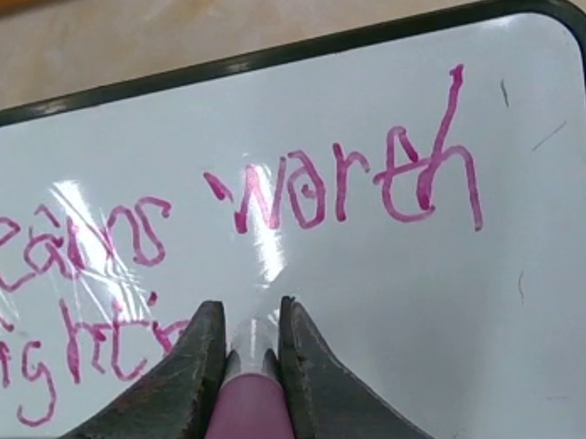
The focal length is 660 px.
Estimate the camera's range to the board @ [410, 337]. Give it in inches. 8.3 in
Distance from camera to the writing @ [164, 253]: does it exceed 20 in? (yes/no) No
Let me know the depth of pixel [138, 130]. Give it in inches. 8.5 in
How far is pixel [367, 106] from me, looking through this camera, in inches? 7.8 in
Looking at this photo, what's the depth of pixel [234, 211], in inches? 8.5 in
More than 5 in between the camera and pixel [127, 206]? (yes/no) Yes
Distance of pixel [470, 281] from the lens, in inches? 8.0 in
